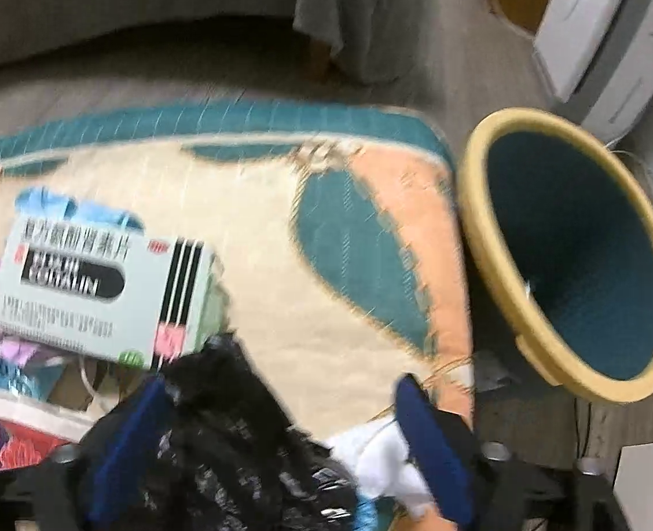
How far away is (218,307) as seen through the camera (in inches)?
7.52

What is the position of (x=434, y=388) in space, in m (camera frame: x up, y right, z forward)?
(-0.066, 0.061, 0.181)

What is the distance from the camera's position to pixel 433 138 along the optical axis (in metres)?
0.276

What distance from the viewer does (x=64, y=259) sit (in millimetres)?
151

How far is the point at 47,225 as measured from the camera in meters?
0.150

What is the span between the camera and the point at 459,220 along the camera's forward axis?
238mm

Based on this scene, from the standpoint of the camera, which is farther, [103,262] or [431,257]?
[431,257]

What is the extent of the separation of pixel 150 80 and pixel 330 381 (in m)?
0.763

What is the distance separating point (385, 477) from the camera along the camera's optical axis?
135 mm

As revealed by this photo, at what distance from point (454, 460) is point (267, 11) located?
683mm

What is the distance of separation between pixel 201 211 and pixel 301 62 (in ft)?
2.018

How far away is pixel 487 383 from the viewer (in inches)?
11.44

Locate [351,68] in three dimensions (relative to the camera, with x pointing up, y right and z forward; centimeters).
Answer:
(38.7, 6.0, 62.5)

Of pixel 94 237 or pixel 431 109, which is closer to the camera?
pixel 94 237

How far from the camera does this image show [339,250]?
21.7 cm

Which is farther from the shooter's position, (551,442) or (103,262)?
(551,442)

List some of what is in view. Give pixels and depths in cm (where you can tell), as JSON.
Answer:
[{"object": "white crumpled tissue", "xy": [384, 461], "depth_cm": 13.7}, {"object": "crumpled black plastic bag", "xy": [227, 491]}]

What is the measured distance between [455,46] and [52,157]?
0.992 m
